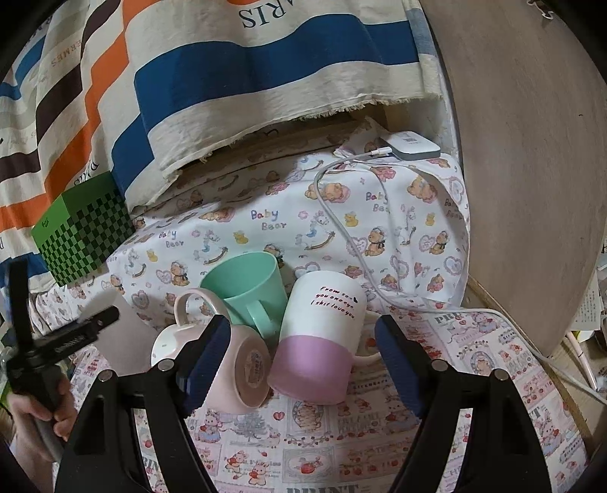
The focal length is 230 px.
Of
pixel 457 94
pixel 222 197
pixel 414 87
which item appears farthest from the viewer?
pixel 222 197

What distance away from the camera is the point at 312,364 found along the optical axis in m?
0.151

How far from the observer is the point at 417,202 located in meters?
0.250

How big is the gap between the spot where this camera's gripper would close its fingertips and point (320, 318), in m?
0.052

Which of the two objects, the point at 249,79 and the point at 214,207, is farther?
the point at 214,207

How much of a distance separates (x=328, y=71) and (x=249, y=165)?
195 mm

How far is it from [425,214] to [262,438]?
0.302 m

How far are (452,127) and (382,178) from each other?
0.128m

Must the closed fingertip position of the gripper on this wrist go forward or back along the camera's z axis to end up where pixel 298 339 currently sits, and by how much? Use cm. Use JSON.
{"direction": "forward", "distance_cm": 4.0}

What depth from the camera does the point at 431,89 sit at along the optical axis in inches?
7.29

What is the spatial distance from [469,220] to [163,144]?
1.095ft

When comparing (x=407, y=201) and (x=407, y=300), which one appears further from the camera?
(x=407, y=300)

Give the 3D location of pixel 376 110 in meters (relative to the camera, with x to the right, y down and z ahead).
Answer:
(0.115, -0.230, 0.304)

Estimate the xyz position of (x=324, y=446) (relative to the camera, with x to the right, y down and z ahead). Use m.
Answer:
(0.016, 0.151, 0.139)

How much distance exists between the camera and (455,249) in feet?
0.938

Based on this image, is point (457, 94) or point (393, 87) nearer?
point (457, 94)

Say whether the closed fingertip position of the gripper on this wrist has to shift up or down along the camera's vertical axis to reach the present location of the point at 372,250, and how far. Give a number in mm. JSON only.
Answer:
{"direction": "up", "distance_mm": 43}

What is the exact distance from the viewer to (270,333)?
200mm

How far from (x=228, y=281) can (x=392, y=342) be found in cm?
22.9

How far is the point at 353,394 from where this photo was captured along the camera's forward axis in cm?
17.6

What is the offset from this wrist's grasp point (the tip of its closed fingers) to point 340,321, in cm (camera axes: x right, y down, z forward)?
(2.8, 1.6, 5.0)

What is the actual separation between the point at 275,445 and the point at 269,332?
10.4cm

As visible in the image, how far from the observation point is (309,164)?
32.5 centimetres

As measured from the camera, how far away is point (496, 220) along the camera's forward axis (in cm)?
19.3

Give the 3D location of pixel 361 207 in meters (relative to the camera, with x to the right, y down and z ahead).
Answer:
(0.067, -0.056, 0.258)

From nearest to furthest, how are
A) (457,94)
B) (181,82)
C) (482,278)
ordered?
(181,82), (457,94), (482,278)

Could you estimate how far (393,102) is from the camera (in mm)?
225
